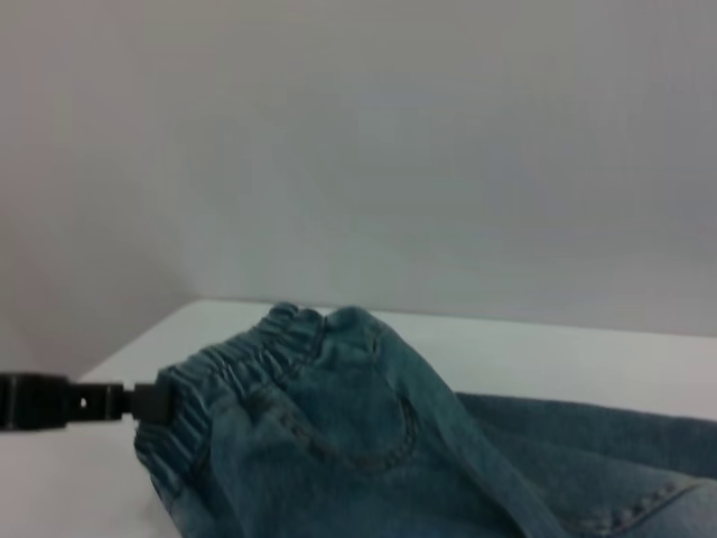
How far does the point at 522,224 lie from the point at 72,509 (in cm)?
37.4

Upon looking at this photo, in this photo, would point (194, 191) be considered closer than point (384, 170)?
No

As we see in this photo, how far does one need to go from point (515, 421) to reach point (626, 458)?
63 millimetres

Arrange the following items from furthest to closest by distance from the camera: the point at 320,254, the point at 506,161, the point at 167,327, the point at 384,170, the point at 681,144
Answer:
the point at 167,327 > the point at 320,254 > the point at 384,170 > the point at 506,161 > the point at 681,144

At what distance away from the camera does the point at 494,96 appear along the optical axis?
1.264ft

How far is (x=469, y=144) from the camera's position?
41.6 centimetres

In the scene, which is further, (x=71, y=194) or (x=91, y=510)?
(x=71, y=194)

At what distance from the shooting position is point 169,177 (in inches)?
25.75

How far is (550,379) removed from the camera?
419mm

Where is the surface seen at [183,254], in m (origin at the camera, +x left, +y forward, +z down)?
(0.201, 0.741, -0.018)

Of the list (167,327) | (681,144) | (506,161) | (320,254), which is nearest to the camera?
(681,144)

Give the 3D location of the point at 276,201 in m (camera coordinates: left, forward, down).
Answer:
(0.078, 0.576, -0.060)

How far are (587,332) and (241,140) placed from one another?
30.5 cm

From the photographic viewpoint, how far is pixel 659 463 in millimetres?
310

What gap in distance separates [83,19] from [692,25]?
1.555ft

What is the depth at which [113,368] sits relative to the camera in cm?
72.2

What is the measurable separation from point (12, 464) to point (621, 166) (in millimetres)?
550

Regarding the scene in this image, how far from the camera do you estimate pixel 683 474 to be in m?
0.300

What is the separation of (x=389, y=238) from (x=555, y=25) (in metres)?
0.217

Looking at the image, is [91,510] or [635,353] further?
[91,510]

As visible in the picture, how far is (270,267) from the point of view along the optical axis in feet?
2.128

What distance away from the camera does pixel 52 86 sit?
0.679 meters

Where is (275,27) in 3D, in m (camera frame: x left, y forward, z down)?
(0.062, 0.454, -0.162)
